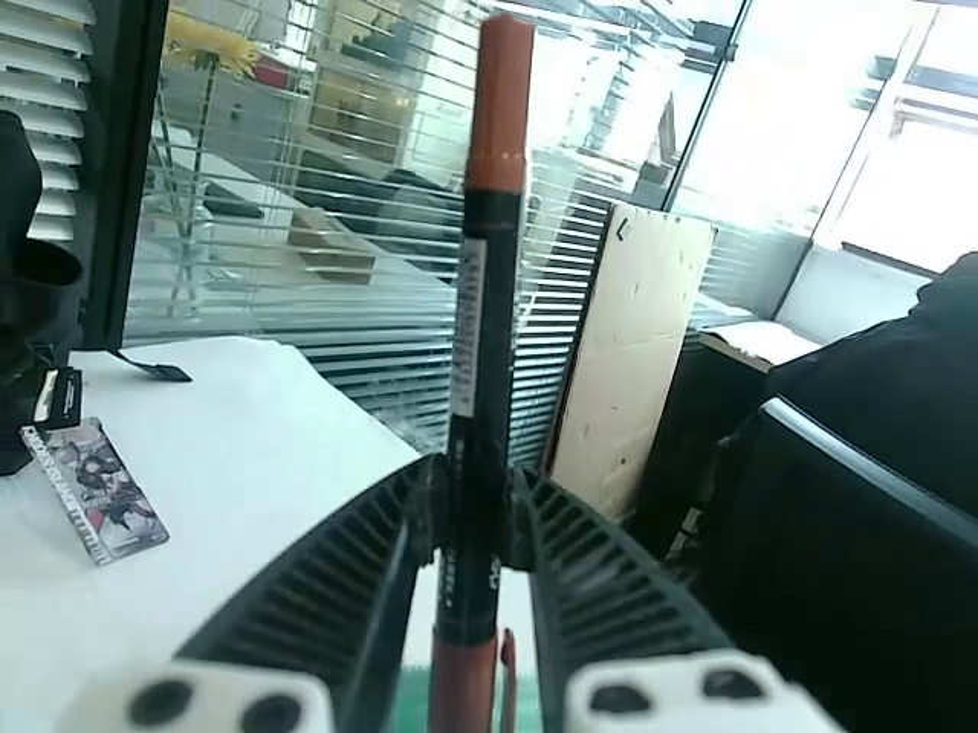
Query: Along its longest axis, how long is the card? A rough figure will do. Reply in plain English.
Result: I'd put the card at 9 cm.
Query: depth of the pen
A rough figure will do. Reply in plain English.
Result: Estimated at 12 cm.
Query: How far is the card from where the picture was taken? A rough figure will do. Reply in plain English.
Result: The card sits about 43 cm away.
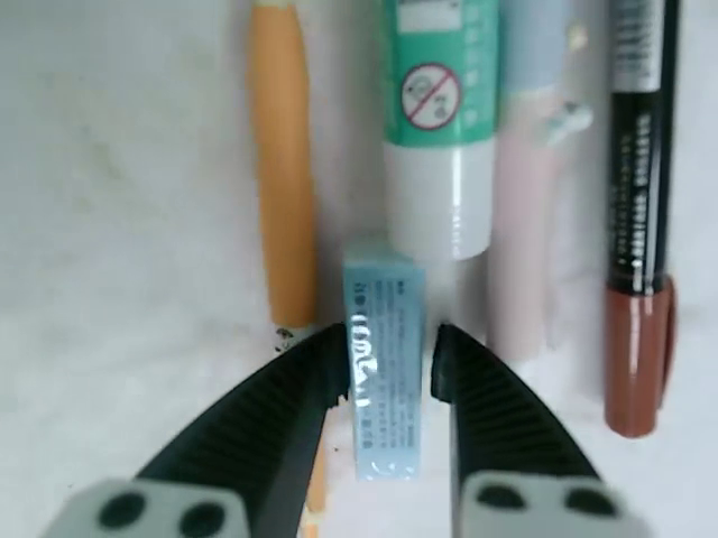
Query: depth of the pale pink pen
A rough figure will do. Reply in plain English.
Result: Estimated at 13 cm.
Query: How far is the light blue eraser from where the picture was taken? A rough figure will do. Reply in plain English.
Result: The light blue eraser sits about 15 cm away.
